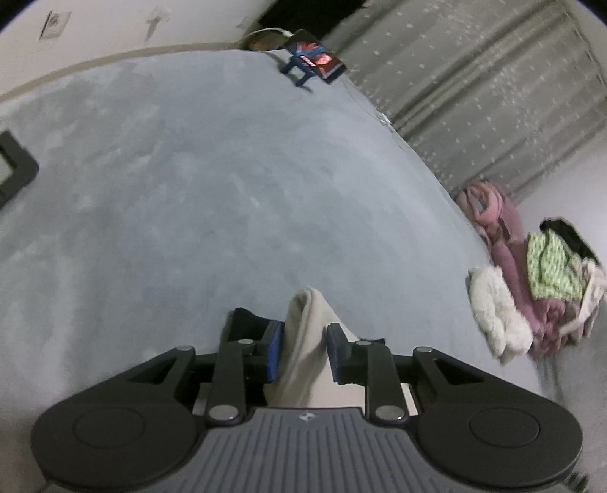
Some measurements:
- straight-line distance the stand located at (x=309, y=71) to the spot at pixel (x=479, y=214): 6.4 feet
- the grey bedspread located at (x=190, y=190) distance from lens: 0.6 feet
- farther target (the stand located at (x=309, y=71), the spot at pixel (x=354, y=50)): The spot at pixel (x=354, y=50)
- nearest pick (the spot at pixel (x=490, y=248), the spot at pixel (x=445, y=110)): The spot at pixel (x=490, y=248)
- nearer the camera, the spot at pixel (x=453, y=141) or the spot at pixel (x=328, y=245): The spot at pixel (x=328, y=245)
